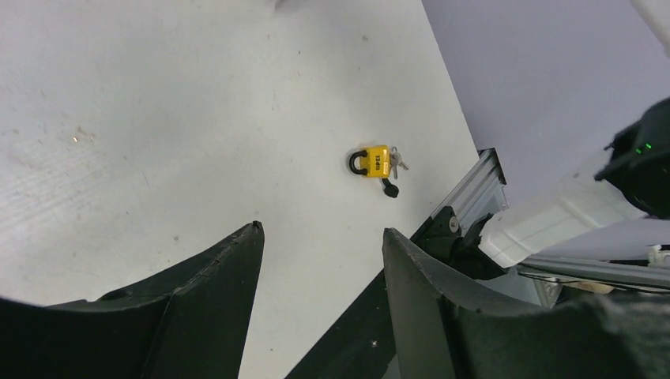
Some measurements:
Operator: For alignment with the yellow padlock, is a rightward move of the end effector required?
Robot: Yes.
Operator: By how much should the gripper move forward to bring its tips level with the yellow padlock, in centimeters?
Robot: About 27.4 centimeters.
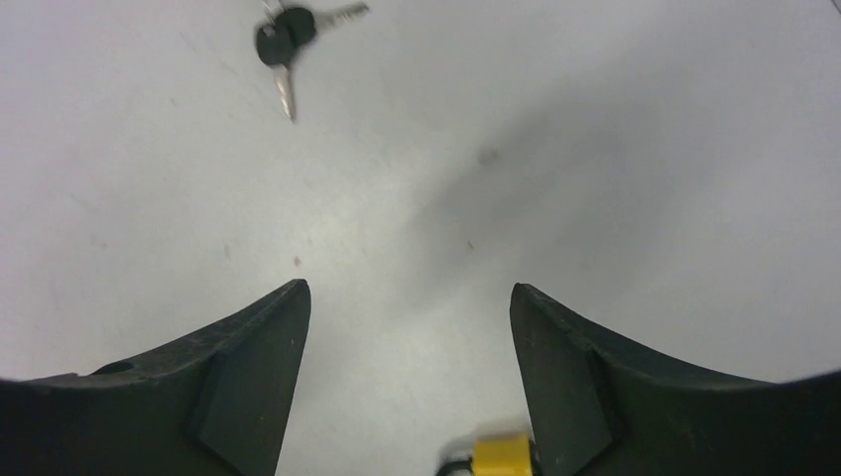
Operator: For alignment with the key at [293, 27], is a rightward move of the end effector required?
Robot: No.
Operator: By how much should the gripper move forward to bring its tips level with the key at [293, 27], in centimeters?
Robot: About 16.2 centimeters.
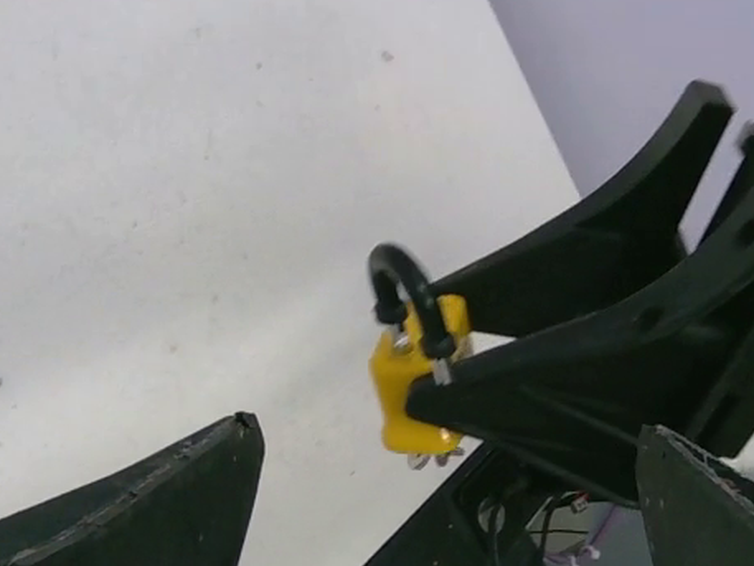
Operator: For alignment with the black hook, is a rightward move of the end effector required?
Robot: No.
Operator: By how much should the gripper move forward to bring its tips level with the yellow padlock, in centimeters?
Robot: About 5.7 centimeters.
